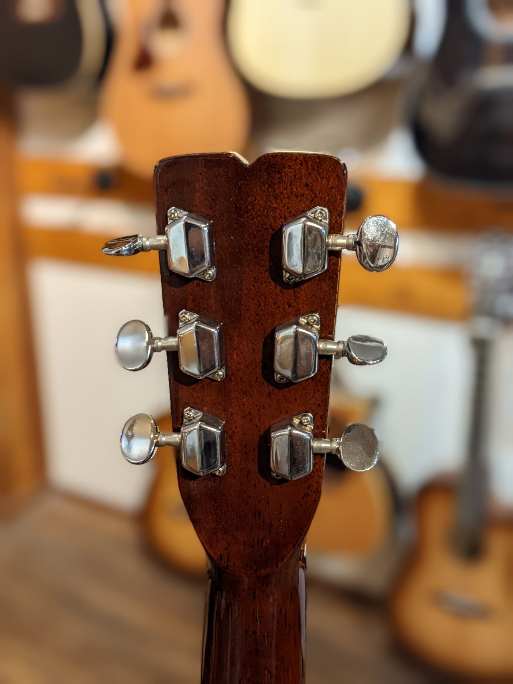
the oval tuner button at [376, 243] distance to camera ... 37.2 centimeters
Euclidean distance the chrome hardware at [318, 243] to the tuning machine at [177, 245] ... 6.0 centimeters
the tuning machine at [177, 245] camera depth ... 39.1 centimeters
